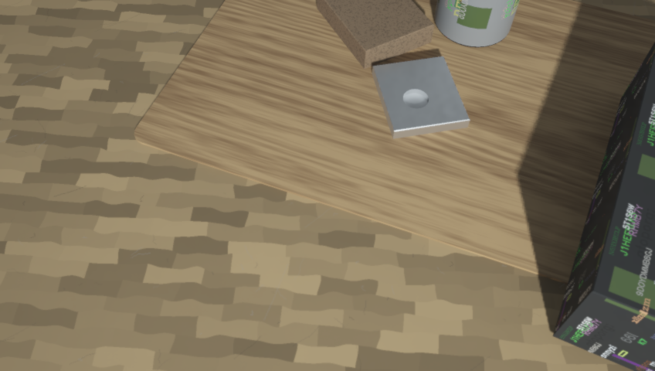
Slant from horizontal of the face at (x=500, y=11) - 90°
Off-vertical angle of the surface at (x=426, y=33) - 0°
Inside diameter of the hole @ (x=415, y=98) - 0.022 meters
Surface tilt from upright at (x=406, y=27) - 90°
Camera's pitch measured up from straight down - 33°
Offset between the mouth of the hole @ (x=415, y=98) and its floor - 0.005 meters
